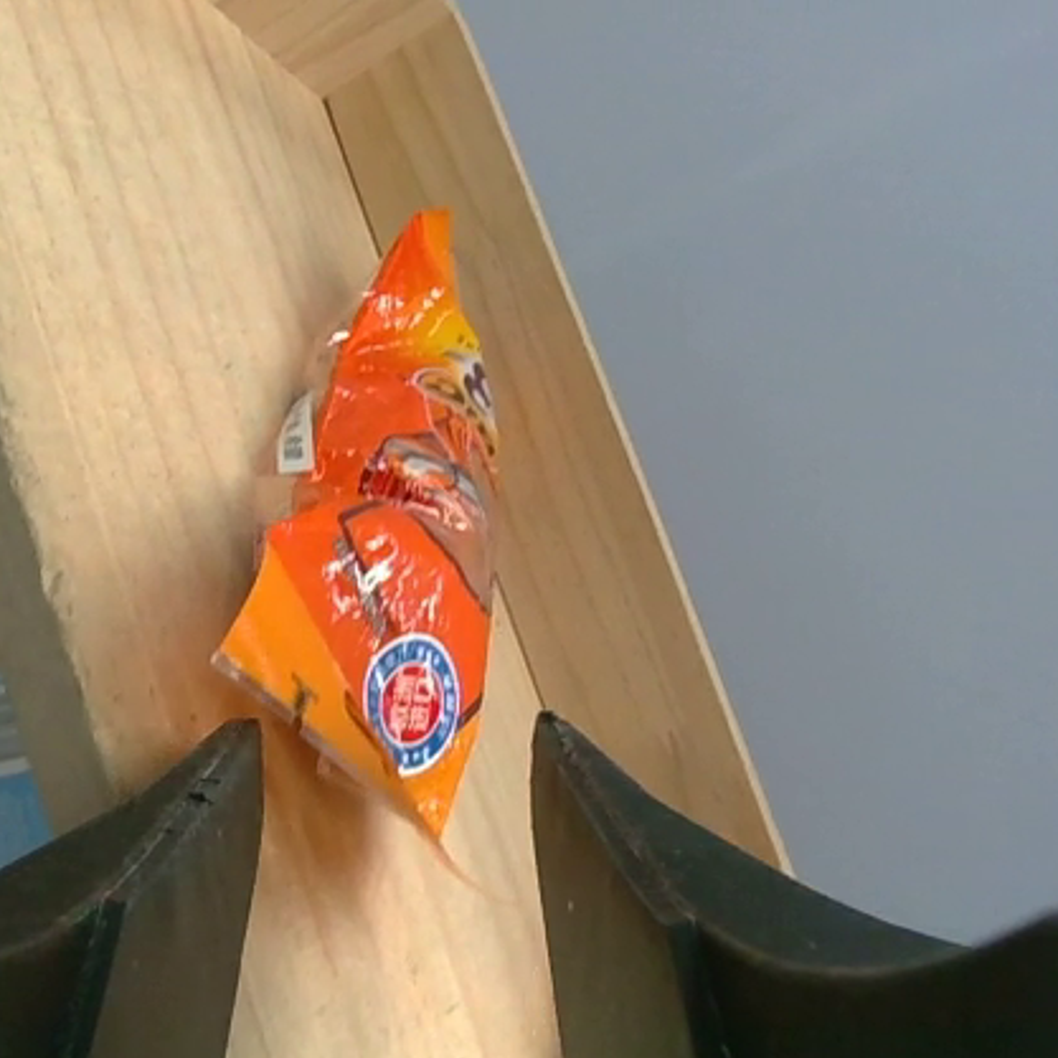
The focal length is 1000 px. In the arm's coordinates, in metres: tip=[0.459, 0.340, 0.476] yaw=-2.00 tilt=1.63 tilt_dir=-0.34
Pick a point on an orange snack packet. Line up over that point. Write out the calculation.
Orange snack packet: at (361, 627)
Going straight down, the gripper lands at: (336, 763)
Error right in the picture: about -0.006 m (measured in the arm's xy plane; from this camera angle, the point appears right of the landing spot)
Error up in the picture: about 0.022 m
Picture right, in the arm's axes = (cos(yaw), sin(yaw)) = (cos(-2.00), sin(-2.00)) = (-0.416, -0.909)
Picture up, in the arm's axes = (-sin(yaw), cos(yaw)) = (0.909, -0.416)
Move = error right * picture right + error up * picture up = -0.006 * (-0.416, -0.909) + 0.022 * (0.909, -0.416) = (0.022, -0.004) m
New position = tip + move = (0.459, 0.340) + (0.022, -0.004) = (0.481, 0.336) m
Length of the move = sqrt(0.022^2 + (-0.004)^2) = 0.022 m
Already lined up (within 0.02 m)? 0.022 >= 0.02, so no
